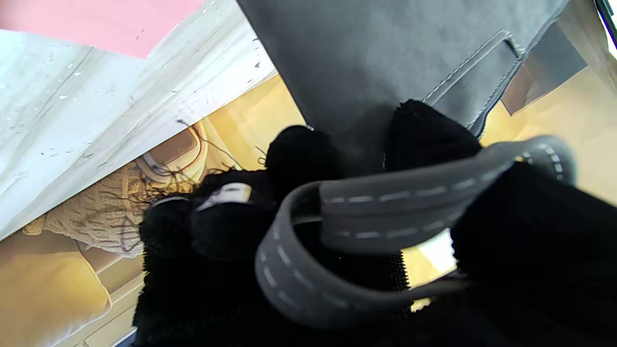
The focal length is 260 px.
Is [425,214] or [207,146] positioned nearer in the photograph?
[425,214]

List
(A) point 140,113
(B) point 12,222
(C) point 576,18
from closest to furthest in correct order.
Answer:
1. (A) point 140,113
2. (B) point 12,222
3. (C) point 576,18

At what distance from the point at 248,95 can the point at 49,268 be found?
472mm

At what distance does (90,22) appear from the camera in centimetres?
16.6

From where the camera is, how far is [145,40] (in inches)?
8.33

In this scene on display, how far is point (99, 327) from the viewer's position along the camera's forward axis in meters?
0.451

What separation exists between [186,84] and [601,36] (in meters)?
1.157

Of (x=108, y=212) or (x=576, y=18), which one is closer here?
(x=108, y=212)

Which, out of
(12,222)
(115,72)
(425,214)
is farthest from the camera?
(12,222)

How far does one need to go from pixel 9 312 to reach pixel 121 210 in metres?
0.241

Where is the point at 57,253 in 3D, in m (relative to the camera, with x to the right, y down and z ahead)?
(-0.442, 0.142, 0.459)

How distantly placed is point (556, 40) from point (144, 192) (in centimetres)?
110.8

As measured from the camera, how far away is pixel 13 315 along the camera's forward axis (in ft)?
1.427

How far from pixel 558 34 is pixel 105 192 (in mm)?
1190

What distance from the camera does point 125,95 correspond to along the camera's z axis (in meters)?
0.274

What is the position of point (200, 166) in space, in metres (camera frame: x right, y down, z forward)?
(-0.206, -0.014, 0.511)

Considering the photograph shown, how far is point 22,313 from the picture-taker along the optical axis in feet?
1.433

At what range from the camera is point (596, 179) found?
703mm

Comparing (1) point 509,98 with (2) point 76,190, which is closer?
(2) point 76,190

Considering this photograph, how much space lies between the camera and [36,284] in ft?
1.465

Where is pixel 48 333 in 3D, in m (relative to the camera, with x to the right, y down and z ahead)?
(-0.438, 0.272, 0.436)

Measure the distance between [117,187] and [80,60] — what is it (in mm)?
361

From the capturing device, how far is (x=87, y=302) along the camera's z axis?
0.450 metres
